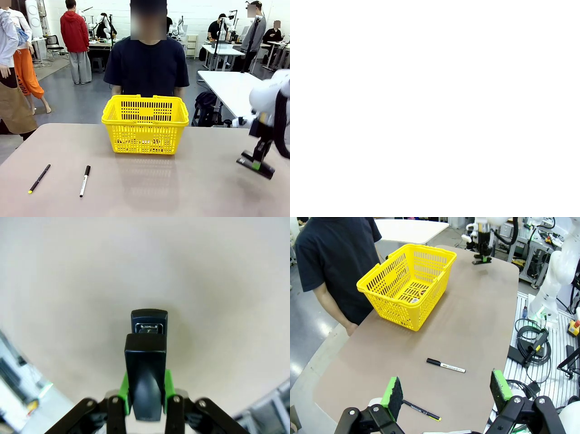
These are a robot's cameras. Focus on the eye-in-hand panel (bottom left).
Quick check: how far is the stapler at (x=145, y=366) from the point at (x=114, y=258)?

5.1in

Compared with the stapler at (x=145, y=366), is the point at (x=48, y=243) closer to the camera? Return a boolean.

false

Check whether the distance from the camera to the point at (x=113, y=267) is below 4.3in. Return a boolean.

false

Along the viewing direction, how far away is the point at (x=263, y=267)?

5.7in

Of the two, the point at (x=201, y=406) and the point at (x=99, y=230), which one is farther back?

the point at (x=99, y=230)

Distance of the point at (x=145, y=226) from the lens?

6.0in

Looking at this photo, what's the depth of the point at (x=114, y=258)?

6.8in

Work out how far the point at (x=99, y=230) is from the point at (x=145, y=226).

2.1in

